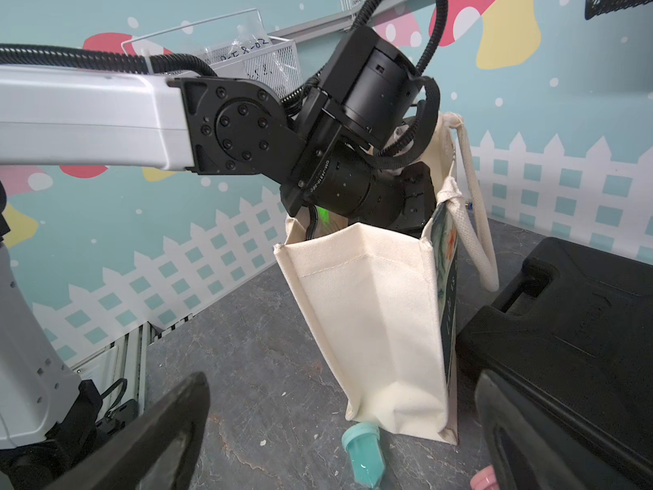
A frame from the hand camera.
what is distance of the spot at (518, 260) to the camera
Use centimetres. 45.5
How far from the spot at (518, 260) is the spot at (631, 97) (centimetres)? 25.3
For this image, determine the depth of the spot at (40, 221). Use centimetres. 52.3
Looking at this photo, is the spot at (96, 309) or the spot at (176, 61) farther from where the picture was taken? spot at (96, 309)
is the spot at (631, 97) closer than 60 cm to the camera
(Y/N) Y
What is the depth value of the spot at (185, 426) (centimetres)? 8.9
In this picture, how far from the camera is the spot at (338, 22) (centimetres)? 63.9
